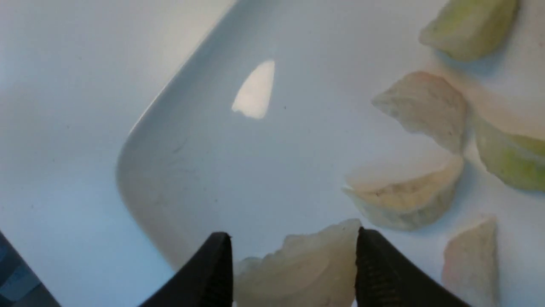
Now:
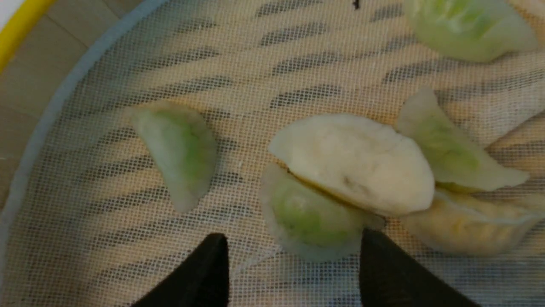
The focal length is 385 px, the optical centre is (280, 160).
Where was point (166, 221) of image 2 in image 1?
out of view
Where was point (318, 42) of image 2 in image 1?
out of view
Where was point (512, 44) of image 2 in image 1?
out of view
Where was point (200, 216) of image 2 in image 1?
out of view
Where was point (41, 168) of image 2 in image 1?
out of view
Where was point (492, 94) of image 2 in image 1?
out of view
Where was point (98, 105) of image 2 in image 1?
out of view
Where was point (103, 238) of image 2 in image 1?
out of view
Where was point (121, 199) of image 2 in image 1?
out of view
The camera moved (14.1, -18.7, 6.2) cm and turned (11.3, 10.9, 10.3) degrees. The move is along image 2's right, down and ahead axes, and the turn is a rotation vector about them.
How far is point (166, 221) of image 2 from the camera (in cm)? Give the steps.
In image 1: out of view, so can't triangulate
Depth by eye: about 15.1 cm
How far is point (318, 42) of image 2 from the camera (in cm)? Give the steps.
In image 1: out of view, so can't triangulate
Depth by eye: about 15.8 cm
